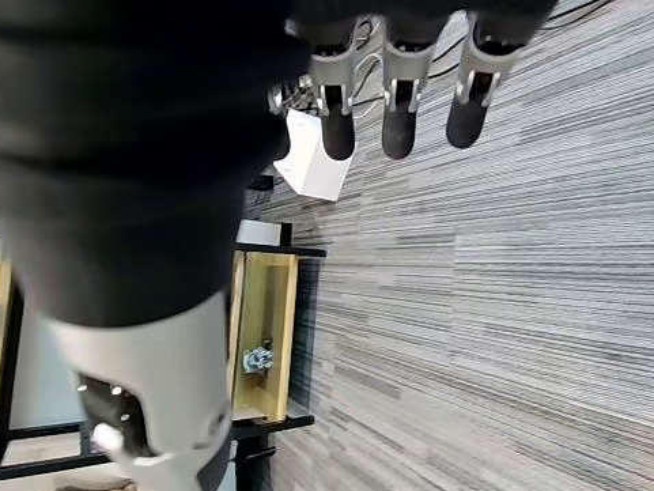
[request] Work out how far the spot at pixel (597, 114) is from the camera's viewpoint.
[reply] It's about 26.6 in away.
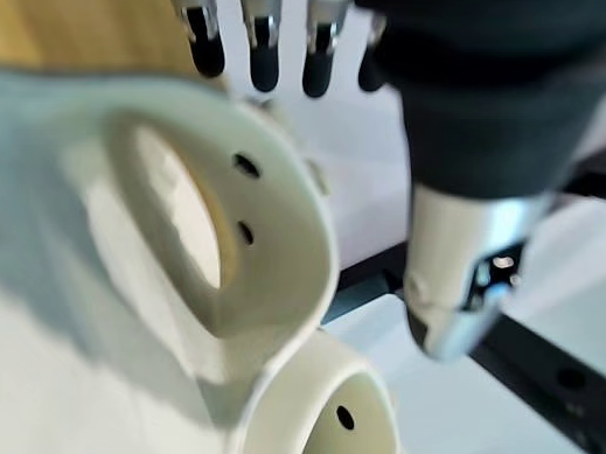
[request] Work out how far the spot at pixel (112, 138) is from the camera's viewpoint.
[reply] It's about 5.0 in away.
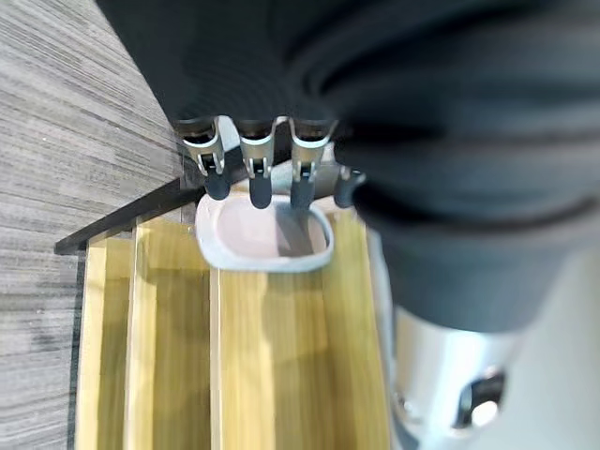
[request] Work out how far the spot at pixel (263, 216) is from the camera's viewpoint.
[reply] It's about 12.6 in away.
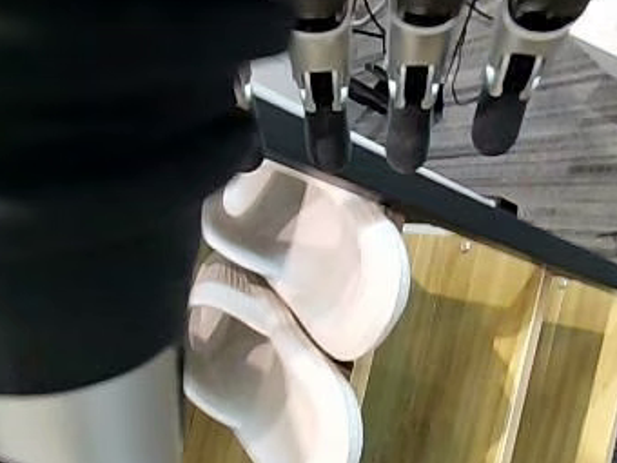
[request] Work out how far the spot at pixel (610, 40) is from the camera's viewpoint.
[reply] It's about 23.7 in away.
